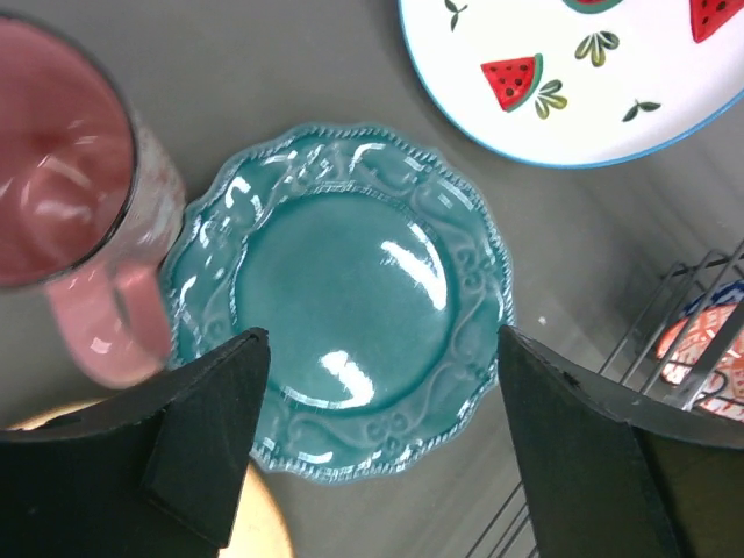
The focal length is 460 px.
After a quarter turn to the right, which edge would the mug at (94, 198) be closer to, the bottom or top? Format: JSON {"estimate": "top"}
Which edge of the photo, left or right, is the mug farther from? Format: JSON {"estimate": "right"}
